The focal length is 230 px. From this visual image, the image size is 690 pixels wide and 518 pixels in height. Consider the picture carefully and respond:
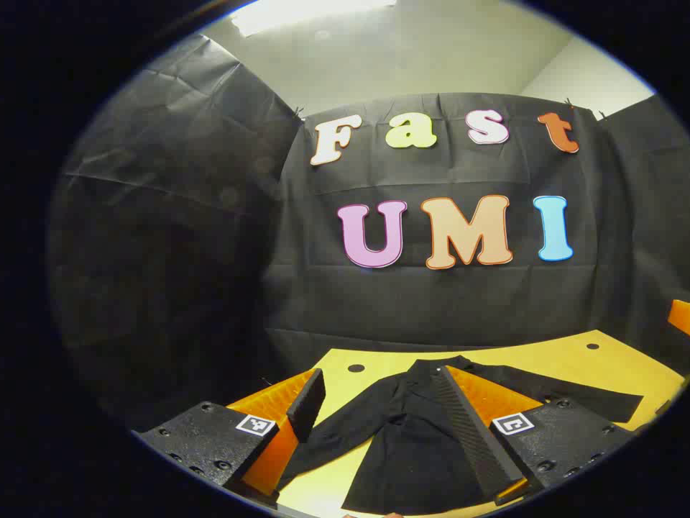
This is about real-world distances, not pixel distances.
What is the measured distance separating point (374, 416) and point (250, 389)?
0.698 meters

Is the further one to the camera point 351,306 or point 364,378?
point 351,306

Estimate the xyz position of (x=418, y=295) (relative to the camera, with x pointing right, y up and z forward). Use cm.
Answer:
(28.1, -16.0, 83.3)

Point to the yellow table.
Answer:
(599, 360)

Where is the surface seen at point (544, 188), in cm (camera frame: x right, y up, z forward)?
(75.5, 32.3, 58.7)

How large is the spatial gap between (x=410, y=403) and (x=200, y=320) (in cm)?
66.1

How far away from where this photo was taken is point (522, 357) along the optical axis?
1.521ft

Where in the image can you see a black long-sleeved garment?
[412,446]

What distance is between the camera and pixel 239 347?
79.2 cm

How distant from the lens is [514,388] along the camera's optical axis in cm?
33.5

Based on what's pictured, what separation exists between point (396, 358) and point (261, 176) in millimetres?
986

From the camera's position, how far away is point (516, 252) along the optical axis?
666mm

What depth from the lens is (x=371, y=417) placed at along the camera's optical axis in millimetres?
360

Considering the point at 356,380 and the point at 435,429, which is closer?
the point at 435,429

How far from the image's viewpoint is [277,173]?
3.417ft

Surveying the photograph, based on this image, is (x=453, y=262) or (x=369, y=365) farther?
(x=453, y=262)

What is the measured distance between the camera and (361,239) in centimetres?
93.2

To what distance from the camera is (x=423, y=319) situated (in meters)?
0.821

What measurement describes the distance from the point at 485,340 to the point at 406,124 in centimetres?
114.2
